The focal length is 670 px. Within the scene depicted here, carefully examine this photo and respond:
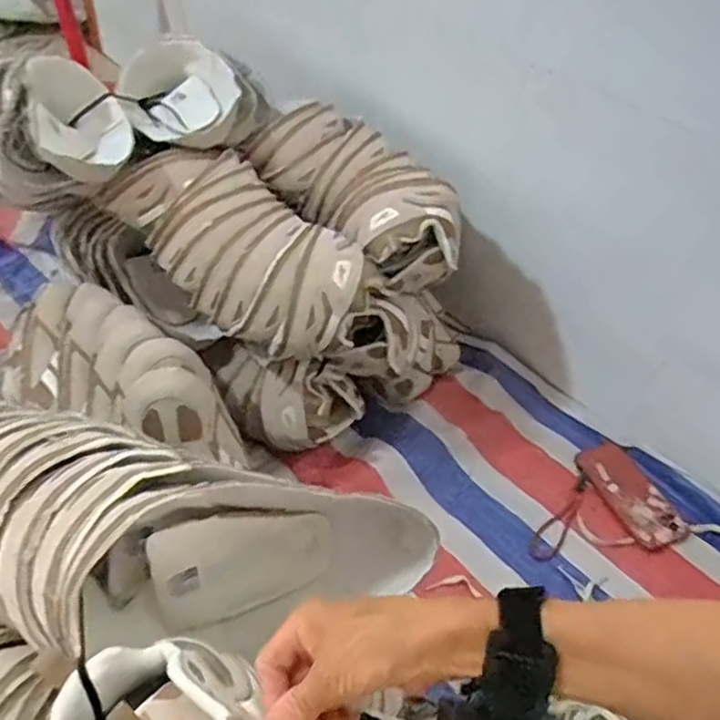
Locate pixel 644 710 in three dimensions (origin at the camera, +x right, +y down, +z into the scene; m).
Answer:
(0.138, 0.170, 0.327)

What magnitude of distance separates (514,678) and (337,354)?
0.553 meters

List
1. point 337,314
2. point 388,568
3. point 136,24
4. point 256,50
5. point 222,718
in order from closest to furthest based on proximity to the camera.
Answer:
point 222,718, point 388,568, point 337,314, point 256,50, point 136,24

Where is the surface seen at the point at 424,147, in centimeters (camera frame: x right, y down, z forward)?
(9.5, -31.4, 99.6)

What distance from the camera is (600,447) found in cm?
94.1

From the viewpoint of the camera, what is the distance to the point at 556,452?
37.52 inches

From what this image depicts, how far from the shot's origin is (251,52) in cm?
117.8

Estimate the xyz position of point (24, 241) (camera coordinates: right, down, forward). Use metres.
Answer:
(-0.592, -0.208, 1.188)

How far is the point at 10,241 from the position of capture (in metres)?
1.187

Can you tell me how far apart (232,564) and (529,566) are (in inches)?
18.24

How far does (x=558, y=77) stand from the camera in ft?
2.296

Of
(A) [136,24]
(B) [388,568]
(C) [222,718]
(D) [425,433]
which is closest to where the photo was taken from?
(C) [222,718]

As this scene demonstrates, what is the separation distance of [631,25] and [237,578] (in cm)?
53.0

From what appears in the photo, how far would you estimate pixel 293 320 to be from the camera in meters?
0.746

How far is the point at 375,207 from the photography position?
80.1cm

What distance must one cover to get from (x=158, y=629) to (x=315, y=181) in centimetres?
60.6

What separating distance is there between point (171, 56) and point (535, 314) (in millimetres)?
646

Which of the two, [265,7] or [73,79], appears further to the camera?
[265,7]

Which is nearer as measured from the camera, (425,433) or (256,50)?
(425,433)

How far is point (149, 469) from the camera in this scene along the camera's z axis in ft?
1.491

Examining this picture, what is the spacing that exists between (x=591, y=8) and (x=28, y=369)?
28.17 inches

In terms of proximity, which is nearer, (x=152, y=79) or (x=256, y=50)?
(x=152, y=79)

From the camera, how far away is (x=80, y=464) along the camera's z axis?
1.549ft
